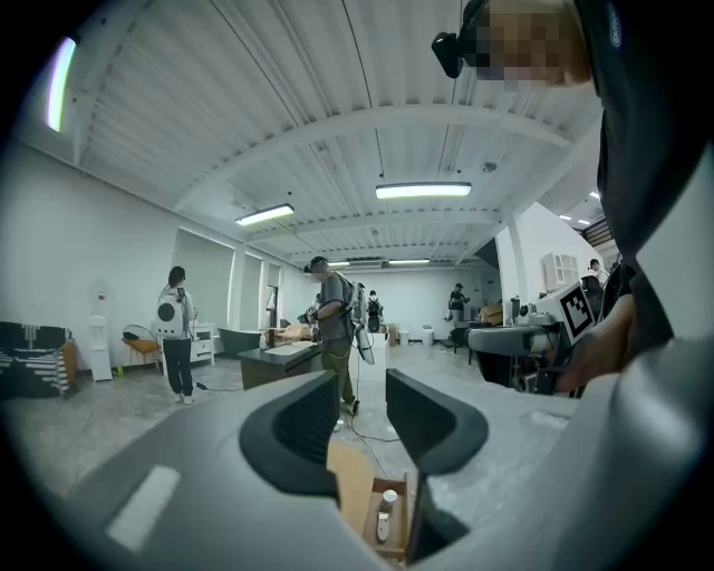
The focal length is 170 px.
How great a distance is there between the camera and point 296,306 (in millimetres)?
5296

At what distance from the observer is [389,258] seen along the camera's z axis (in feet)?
16.076

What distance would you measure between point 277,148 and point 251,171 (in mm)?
768

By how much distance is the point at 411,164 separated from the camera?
69.23 inches

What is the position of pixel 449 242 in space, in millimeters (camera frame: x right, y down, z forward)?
(2385, -1264, 4149)

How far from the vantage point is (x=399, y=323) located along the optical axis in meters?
5.168

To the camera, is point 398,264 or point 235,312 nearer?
point 235,312

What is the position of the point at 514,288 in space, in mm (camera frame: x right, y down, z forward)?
(3010, -19, 2604)

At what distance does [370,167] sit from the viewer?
186.0 cm

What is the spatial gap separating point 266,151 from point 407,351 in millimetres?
4957

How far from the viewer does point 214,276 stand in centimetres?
299.2

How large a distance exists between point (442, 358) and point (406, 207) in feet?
11.107

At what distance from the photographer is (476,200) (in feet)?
7.508

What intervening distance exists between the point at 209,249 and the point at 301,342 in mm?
3140

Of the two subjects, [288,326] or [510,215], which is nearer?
[510,215]

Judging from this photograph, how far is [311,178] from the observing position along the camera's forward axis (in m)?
2.036

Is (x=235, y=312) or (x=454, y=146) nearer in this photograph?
(x=454, y=146)
